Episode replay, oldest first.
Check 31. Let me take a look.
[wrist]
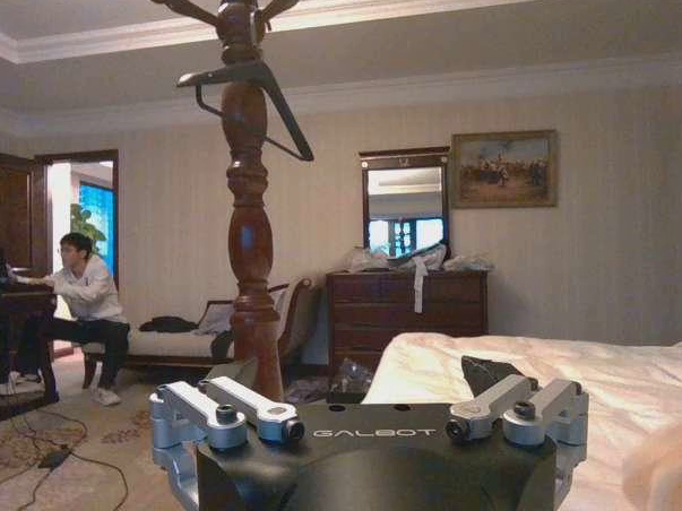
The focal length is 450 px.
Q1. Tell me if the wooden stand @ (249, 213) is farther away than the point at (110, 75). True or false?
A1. false

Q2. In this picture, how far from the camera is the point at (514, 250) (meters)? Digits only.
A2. 3.61

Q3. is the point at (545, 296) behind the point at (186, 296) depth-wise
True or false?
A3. false

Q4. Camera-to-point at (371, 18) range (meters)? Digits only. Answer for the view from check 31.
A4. 2.85

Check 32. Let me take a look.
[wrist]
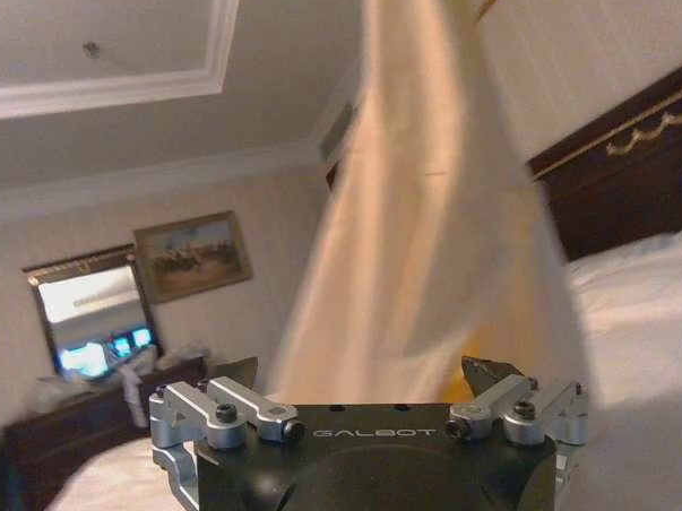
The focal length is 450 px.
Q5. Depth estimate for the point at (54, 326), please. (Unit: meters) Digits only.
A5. 3.12

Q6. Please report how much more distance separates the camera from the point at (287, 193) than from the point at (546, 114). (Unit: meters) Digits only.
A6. 2.06

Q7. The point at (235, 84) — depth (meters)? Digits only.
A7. 3.02

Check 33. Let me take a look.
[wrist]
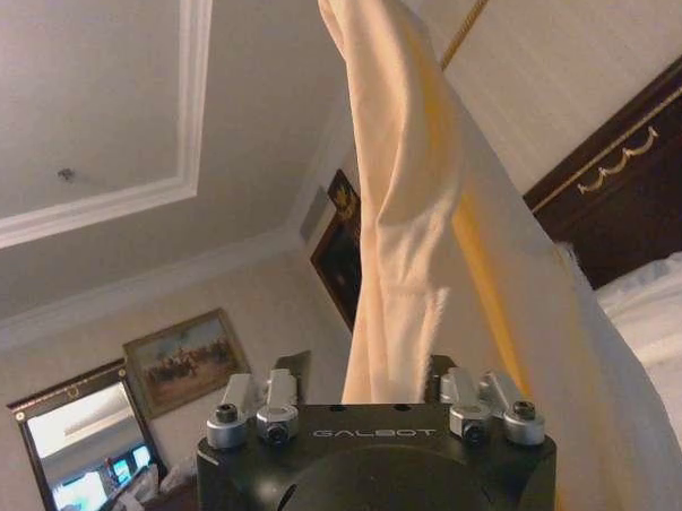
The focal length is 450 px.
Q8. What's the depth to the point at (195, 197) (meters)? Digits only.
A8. 3.10

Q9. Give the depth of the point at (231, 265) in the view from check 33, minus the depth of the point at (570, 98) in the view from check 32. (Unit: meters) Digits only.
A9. 2.09

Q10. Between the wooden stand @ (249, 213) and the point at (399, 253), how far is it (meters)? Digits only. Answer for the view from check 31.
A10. 3.01

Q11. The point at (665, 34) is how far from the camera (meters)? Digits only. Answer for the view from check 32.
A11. 1.56

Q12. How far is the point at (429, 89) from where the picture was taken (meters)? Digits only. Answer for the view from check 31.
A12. 3.76

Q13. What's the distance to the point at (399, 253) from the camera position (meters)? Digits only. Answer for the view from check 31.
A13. 3.73

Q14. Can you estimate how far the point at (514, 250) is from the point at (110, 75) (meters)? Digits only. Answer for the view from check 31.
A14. 3.54

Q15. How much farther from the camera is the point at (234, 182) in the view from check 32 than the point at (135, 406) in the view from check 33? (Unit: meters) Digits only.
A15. 0.75

